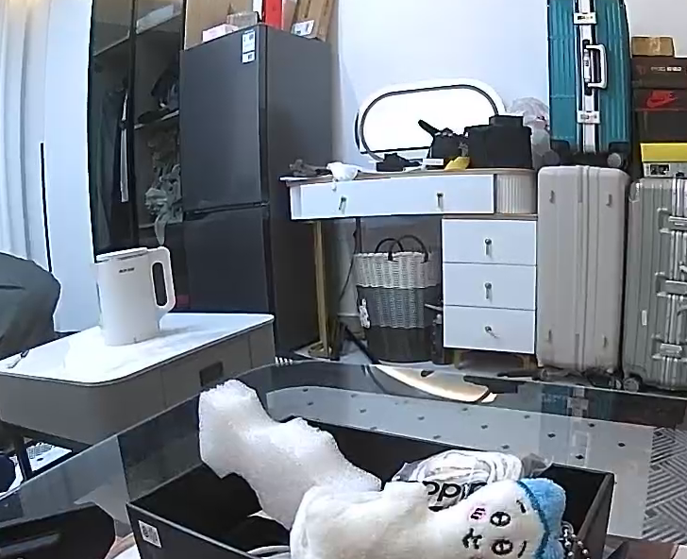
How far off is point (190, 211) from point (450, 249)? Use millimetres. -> About 1251 mm.
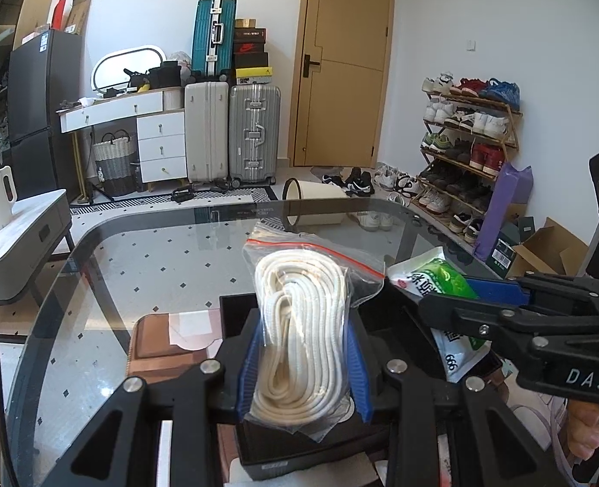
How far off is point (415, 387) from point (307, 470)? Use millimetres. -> About 100 mm.
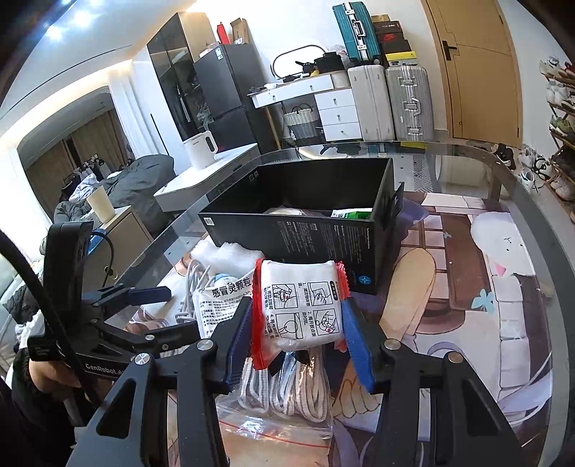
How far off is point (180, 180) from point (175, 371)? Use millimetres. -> About 1426 mm.
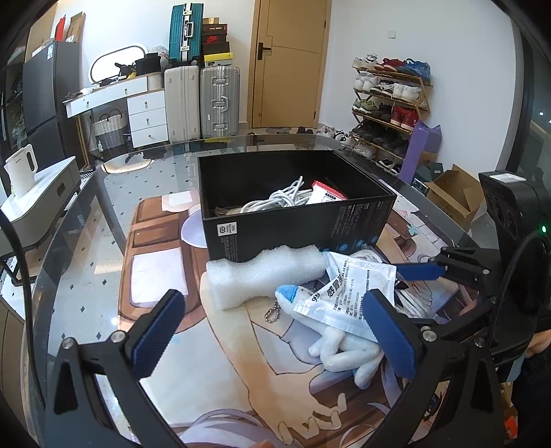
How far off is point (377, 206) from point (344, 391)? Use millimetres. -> About 158 mm.
